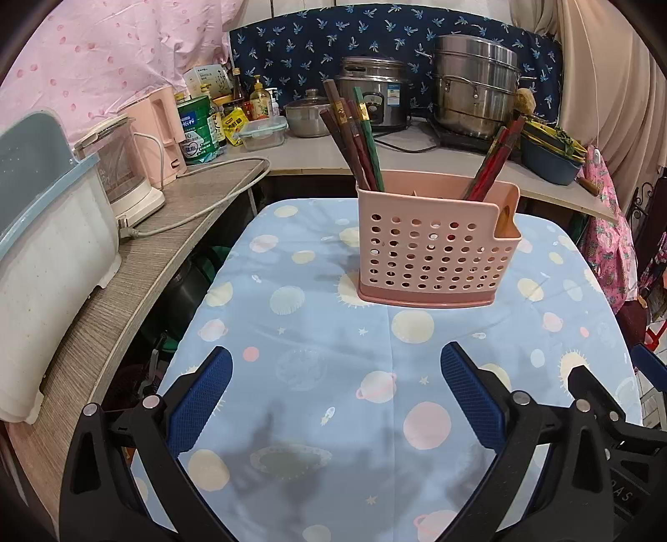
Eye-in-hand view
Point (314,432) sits 206 millimeters from the camera.
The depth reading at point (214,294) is 341 millimeters.
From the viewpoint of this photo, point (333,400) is 230 millimeters away.
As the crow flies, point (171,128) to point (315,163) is 363 millimeters.
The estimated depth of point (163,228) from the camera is 356 millimeters.
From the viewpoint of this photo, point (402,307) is 305 millimeters away.
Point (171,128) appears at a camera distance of 435 millimeters.
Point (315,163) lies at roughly 569 millimeters from the camera.
